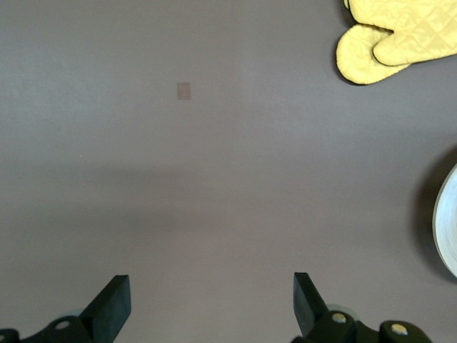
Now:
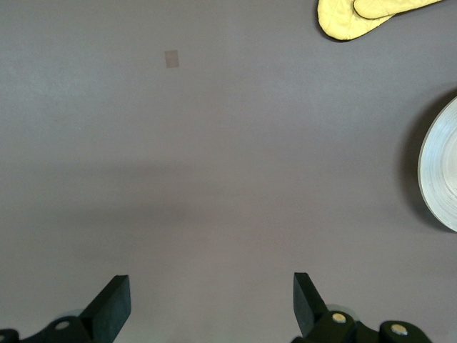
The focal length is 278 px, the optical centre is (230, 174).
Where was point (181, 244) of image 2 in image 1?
[180, 283]
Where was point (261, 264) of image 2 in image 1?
[263, 309]
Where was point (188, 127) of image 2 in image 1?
[195, 162]
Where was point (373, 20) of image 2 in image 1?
[391, 67]
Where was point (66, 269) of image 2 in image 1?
[52, 304]
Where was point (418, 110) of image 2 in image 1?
[433, 158]
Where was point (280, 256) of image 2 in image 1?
[284, 301]
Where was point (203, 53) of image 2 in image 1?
[216, 88]
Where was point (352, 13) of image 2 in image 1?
[371, 58]
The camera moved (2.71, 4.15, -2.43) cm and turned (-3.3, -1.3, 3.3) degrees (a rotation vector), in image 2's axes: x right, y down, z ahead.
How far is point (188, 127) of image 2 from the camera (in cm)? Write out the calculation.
Match in image 1: (195, 162)
Lens distortion: small
With the camera's turn undone = (195, 162) rotated by (3.3, 1.3, -3.3) degrees = (200, 148)
Parallax in y = 148 - 127 = 21 px
Pixels from centre = 148 - 174 = -26 px
Depth = (focal length * move down - pixels from centre * move ahead) / parallax = (278 * 4.15 - (-26) * (-2.43)) / 21 = (1153.7 - 63.18) / 21 = 1090.52 / 21 = 51.9 cm
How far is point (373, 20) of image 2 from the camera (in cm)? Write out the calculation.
Match in image 1: (391, 67)
Lens distortion: small
With the camera's turn undone = (391, 67) rotated by (3.3, 1.3, -3.3) degrees = (397, 37)
Parallax in x = 397 - 373 = 24 px
Pixels from centre = 397 - 230 = 167 px
Depth = (focal length * move right - pixels from centre * move ahead) / parallax = (278 * 2.71 - 167 * (-2.43)) / 24 = (753.38 - (-405.81)) / 24 = 1159.19 / 24 = 48.3 cm
